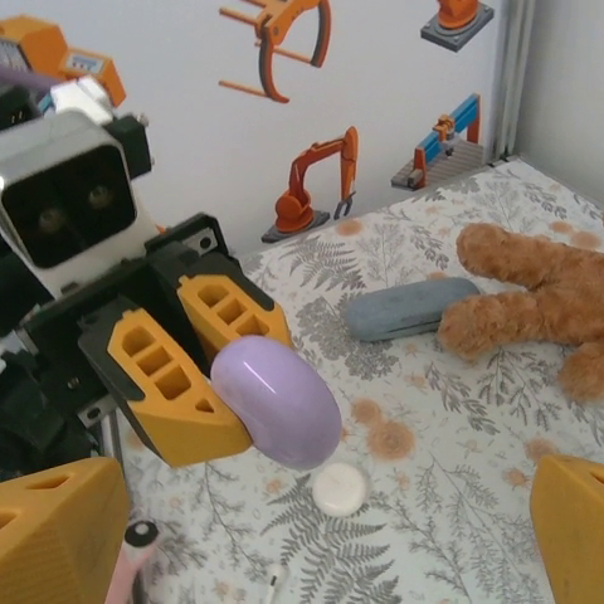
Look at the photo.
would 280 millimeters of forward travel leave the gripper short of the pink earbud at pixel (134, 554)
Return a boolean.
false

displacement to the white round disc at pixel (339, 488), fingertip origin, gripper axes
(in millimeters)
right: 12; down: 288; forward: 266

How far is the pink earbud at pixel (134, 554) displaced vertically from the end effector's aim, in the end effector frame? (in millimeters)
down: 289

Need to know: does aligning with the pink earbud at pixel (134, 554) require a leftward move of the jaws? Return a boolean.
true

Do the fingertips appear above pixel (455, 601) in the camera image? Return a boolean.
true

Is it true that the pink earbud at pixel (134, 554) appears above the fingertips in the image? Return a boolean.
false

